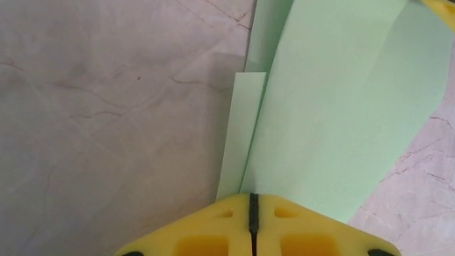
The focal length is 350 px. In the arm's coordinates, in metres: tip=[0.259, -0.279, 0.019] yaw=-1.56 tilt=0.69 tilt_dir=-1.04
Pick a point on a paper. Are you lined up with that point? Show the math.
Paper: at (343, 74)
Spot straight below the gripper: (246, 210)
Error right in the picture ≈ 0.033 m
Error up in the picture ≈ 0.036 m
Picture right, in the arm's axes = (cos(yaw), sin(yaw)) = (cos(-1.56), sin(-1.56)) = (0.011, -1.000)
Picture up, in the arm's axes = (-sin(yaw), cos(yaw)) = (1.000, 0.011)
Move = error right × picture right + error up × picture up = 0.033 × (0.011, -1.000) + 0.036 × (1.000, 0.011) = (0.036, -0.033) m
Target = tip + move = (0.259, -0.279) + (0.036, -0.033) = (0.295, -0.312) m
Length of the move = √(0.036² + (-0.033)²) = 0.049 m
Lined up (within 0.02 m)? 0.049 ≥ 0.02, so no
